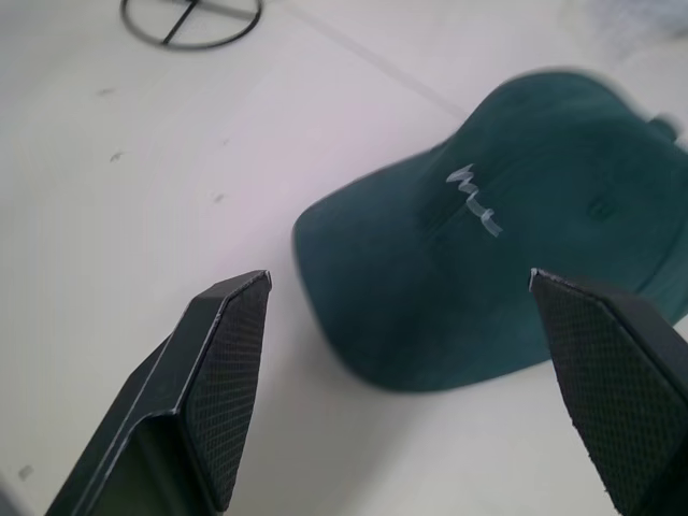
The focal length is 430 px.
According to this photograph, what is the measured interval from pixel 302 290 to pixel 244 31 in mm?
266

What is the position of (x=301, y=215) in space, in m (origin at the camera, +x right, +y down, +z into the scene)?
(-0.026, -0.029, 0.292)

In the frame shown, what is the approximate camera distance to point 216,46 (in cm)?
37.5

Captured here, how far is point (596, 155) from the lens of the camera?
199 millimetres

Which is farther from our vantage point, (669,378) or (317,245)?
(317,245)

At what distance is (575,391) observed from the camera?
0.083m

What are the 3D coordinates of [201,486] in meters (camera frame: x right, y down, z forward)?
(-0.021, 0.035, 0.064)

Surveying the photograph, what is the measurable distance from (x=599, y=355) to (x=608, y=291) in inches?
0.47

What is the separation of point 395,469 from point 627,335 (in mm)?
176

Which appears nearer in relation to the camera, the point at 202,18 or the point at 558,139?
the point at 558,139

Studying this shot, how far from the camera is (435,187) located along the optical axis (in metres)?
0.249

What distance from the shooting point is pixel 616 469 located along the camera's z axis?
70 mm

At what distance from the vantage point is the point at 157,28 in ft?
1.238

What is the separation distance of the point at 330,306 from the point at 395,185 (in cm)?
9.6

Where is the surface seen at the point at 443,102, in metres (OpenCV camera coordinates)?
(0.091, -0.135, 0.368)

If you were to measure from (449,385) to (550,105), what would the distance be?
0.160 meters

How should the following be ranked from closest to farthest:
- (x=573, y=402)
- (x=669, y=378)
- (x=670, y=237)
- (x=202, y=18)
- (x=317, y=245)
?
(x=669, y=378) → (x=573, y=402) → (x=670, y=237) → (x=317, y=245) → (x=202, y=18)

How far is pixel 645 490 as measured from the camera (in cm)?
6.3

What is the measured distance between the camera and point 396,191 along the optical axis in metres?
0.280

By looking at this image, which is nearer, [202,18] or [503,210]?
[503,210]

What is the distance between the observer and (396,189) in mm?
282

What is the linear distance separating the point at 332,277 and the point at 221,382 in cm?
18.7

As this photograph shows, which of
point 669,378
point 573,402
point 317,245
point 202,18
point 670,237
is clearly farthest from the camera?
point 202,18
